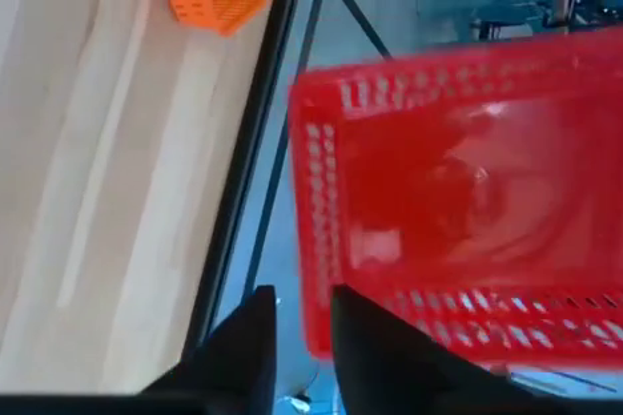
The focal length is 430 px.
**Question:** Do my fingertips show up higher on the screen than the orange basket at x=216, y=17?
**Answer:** No.

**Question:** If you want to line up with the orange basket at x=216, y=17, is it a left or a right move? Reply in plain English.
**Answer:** To grasp the orange basket at x=216, y=17, the jaws have to slide left.

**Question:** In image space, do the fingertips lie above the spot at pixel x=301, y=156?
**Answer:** No.

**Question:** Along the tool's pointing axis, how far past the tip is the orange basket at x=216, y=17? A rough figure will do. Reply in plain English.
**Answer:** Depth-wise, along the approach, the orange basket at x=216, y=17 lies in front of the fingers by 29 centimeters.

